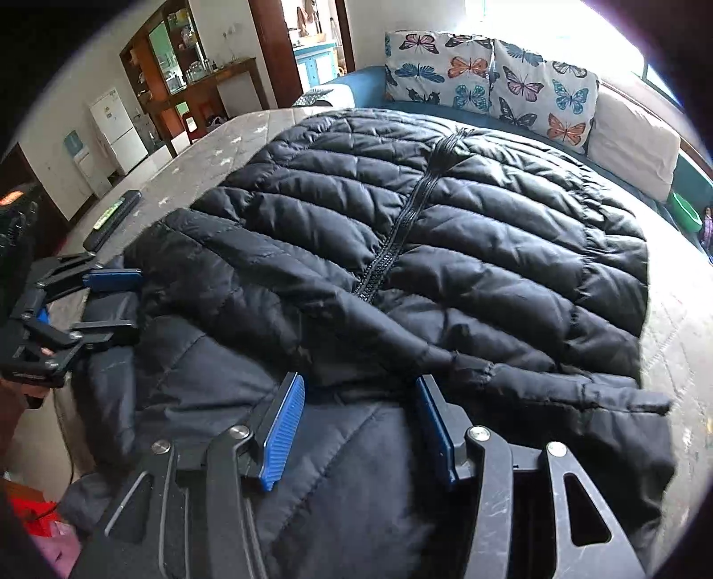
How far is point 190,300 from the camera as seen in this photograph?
142 mm

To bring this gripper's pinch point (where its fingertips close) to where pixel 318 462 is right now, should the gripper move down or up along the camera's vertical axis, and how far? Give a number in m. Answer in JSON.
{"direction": "down", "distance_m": 0.024}

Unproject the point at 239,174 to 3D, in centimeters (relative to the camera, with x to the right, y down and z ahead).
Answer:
(-12.1, -13.7, 23.6)

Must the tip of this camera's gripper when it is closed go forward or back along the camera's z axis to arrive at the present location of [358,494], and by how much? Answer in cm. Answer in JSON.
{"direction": "back", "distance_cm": 4.5}

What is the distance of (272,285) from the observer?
0.142 meters

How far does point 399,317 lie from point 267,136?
42.6 centimetres

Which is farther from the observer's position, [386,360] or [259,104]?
[259,104]

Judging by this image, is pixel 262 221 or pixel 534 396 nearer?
pixel 534 396

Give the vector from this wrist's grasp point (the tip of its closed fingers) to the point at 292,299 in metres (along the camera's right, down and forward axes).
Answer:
(-0.035, -0.041, 0.009)

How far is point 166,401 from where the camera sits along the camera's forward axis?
0.110 m

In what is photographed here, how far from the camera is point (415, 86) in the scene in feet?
3.735

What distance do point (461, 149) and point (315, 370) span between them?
0.813 ft

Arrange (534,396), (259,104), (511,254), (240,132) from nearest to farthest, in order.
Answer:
(534,396), (511,254), (240,132), (259,104)

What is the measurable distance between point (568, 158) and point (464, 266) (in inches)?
9.82

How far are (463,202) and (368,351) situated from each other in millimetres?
148

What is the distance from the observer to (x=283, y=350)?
13.1 cm

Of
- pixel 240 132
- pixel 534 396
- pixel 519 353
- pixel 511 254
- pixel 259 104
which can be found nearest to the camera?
pixel 534 396

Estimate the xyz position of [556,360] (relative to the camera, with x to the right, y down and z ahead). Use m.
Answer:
(0.114, 0.029, 0.124)

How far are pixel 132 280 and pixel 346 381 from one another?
6.97 inches

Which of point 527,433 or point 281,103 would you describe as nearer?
point 527,433

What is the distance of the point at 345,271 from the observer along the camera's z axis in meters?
0.173

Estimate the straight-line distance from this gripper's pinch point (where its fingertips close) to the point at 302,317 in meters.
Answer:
0.044

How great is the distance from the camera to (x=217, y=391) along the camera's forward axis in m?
0.118

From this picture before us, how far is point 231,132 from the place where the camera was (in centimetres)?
46.1

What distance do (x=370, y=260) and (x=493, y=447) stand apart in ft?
0.450

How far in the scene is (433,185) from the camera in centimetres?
21.4

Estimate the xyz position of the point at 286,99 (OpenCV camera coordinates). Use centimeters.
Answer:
(-66.4, -194.7, 192.0)
